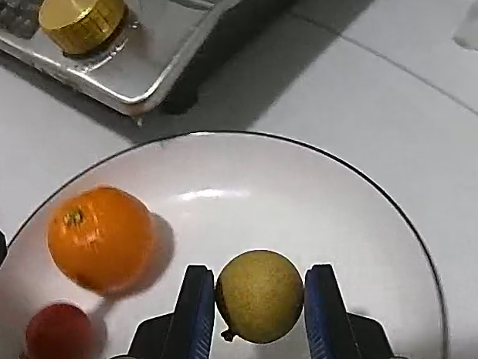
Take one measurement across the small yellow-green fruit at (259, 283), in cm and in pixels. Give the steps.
True size ≈ 2.5 cm
Endpoints: (259, 250), (259, 344)
Size in the image = 344 − 250 = 94 px
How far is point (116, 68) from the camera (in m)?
0.200
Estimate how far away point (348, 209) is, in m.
0.186
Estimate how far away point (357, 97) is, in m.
0.267
